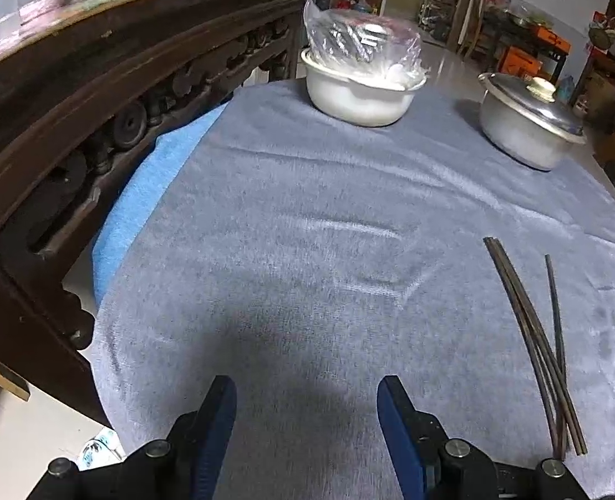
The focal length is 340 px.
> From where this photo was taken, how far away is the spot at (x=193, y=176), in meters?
approx. 0.352 m
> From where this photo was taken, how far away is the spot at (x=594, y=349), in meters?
approx. 0.263 m
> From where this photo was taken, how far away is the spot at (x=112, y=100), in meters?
approx. 0.277 m
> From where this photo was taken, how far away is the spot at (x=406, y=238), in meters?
approx. 0.326 m
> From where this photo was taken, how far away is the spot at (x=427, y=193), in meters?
approx. 0.379 m
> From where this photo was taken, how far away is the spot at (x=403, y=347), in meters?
approx. 0.250 m
